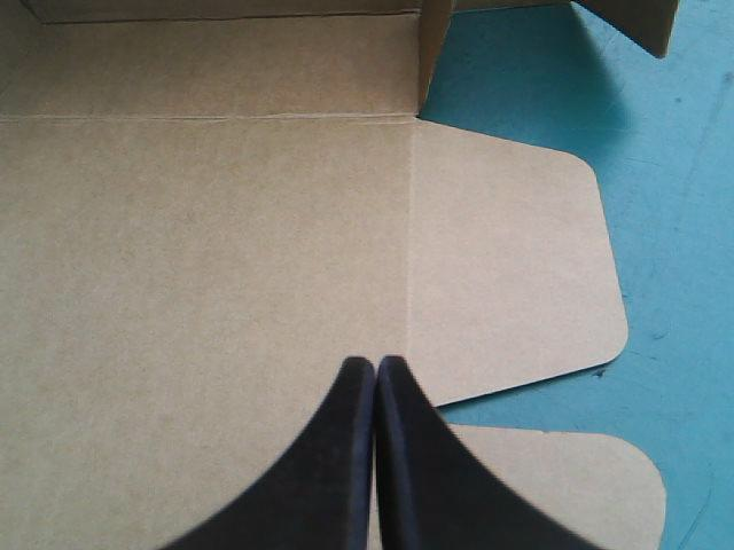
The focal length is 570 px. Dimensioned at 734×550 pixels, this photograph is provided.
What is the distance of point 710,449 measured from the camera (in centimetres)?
23.1

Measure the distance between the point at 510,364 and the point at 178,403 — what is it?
0.486 feet

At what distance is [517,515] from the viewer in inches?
2.61

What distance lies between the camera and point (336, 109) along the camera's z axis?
0.346 metres

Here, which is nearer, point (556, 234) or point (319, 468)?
point (319, 468)

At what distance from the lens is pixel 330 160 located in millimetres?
324

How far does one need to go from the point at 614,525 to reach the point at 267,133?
26.1 cm

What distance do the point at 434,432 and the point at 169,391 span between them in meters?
0.197

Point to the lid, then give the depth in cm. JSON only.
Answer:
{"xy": [207, 229], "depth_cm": 30.2}

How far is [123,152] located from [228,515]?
31.1cm

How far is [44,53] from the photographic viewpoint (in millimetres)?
391

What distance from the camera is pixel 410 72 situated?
1.179 feet

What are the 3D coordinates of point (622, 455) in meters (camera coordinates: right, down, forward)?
(0.103, 0.084, 0.231)

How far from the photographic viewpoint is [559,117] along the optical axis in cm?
33.2

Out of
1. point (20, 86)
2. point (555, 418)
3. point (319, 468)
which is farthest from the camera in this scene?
point (20, 86)

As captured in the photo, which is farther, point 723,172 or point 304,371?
point 723,172

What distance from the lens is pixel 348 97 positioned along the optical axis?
1.151 feet

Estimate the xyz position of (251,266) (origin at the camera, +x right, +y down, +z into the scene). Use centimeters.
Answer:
(-5.8, 0.9, 28.8)
